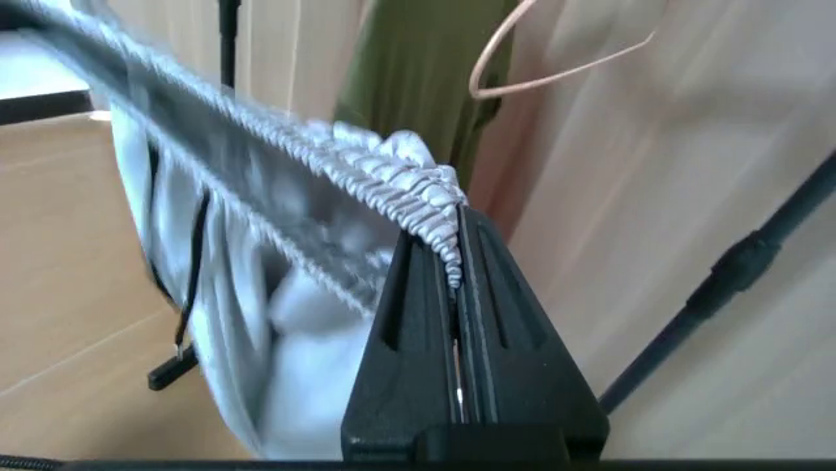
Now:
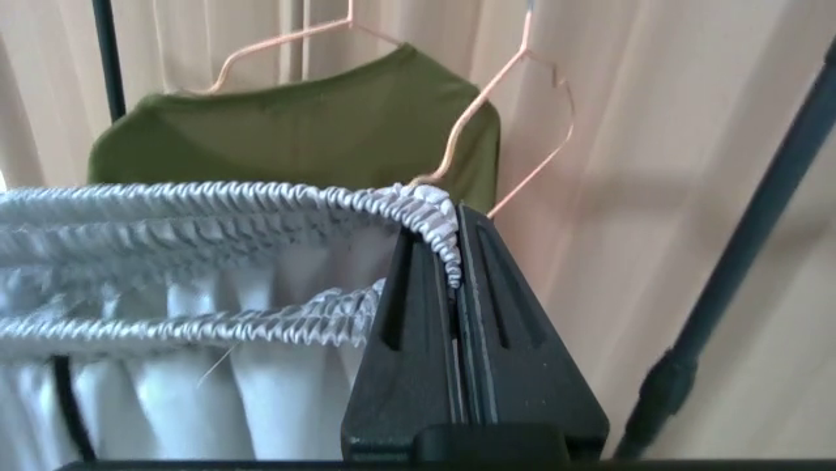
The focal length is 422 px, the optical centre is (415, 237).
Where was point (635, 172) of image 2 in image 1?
[747, 78]
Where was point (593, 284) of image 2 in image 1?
[666, 192]
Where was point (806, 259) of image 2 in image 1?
out of view
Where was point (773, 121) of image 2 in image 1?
out of view
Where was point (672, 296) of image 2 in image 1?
[742, 214]
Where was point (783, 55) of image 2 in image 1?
out of view
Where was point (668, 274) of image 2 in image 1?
[746, 191]
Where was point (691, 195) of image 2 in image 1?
[799, 110]
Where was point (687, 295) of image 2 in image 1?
[759, 215]
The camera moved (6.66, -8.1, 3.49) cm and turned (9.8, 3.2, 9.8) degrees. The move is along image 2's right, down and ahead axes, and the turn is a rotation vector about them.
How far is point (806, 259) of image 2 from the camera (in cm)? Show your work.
In image 1: out of view, so can't triangulate
Estimated depth ≈ 46.7 cm
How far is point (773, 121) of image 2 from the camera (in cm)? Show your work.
In image 1: out of view, so can't triangulate
Estimated depth ≈ 42.2 cm
